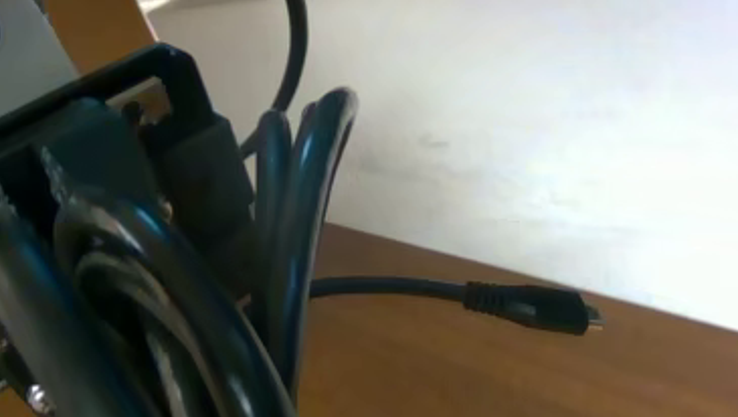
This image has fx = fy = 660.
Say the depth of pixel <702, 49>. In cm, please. Roughly 51.9 centimeters from the viewpoint.
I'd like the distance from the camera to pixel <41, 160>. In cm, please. It's roughly 12.9 centimeters from the lens.
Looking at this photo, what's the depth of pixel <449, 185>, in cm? That's 79.4 centimeters.
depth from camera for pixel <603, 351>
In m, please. The camera is 0.678 meters from pixel <603, 351>.
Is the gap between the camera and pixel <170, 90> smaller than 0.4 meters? Yes.
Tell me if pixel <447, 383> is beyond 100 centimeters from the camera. No.
